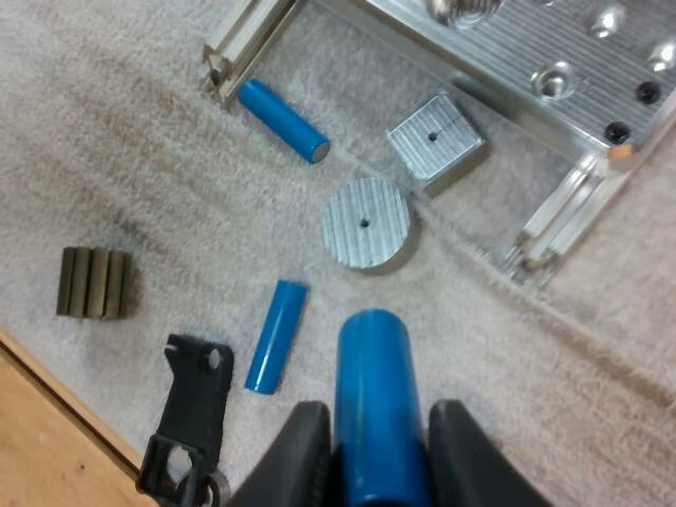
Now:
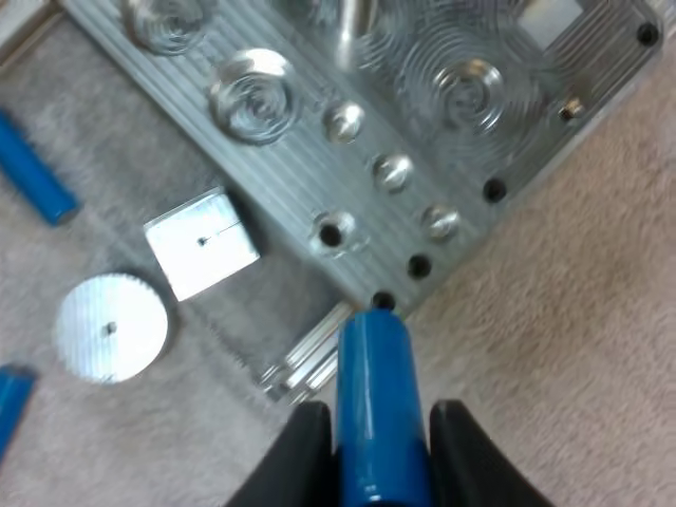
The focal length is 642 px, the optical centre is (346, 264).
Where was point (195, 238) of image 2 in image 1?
[427, 134]
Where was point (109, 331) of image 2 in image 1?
[363, 225]
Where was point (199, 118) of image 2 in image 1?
[420, 19]
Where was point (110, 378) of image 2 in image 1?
[369, 264]
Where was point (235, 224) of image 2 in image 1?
[458, 117]
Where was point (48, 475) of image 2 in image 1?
[324, 375]
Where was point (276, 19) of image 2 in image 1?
out of view
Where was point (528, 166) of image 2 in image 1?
out of view
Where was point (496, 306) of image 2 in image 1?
out of view
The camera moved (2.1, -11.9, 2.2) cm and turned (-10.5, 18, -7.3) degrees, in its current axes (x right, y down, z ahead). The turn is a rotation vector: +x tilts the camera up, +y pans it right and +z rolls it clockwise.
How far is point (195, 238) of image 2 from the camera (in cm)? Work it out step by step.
Match in image 1: (427, 134)
Lens distortion: small
Without the rotation = (427, 134) rotated by (10.5, -18, 7.3) degrees = (247, 2)
Shift in y = 2 - 238 = -236 px
Pixels from centre = 2 - 264 = -262 px
Depth = (focal length × move down - pixels from centre × move ahead) / shift = (642 × (-11.9) - (-262) × 2.2) / (-236) = (-7639.8 - (-576.4)) / (-236) = -7063.4 / (-236) = 29.9 cm
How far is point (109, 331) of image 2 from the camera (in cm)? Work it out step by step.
Match in image 1: (363, 225)
Lens distortion: small
Without the rotation = (363, 225) rotated by (10.5, -18, 7.3) degrees = (167, 88)
Shift in y = 88 - 331 = -243 px
Pixels from centre = 88 - 264 = -176 px
Depth = (focal length × move down - pixels from centre × move ahead) / shift = (642 × (-11.9) - (-176) × 2.2) / (-243) = (-7639.8 - (-387.2)) / (-243) = -7252.6 / (-243) = 29.8 cm
